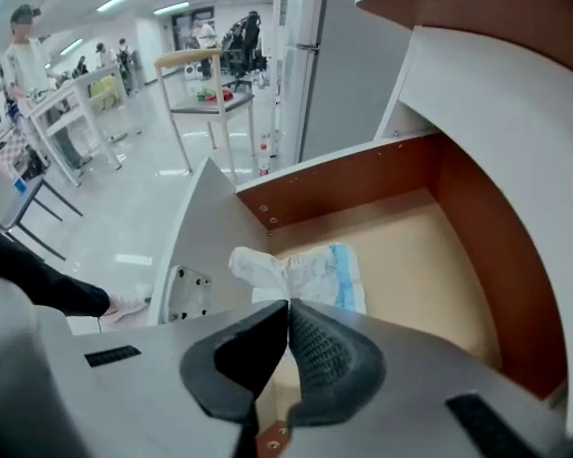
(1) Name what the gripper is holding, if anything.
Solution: nothing
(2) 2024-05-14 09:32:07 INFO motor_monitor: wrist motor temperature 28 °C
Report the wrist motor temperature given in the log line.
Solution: 28 °C
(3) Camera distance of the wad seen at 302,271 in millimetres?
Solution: 141 millimeters
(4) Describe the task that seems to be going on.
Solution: The gripper seems to be placing a white and blue packet in a drawer or taking it out.
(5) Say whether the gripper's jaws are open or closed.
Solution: closed
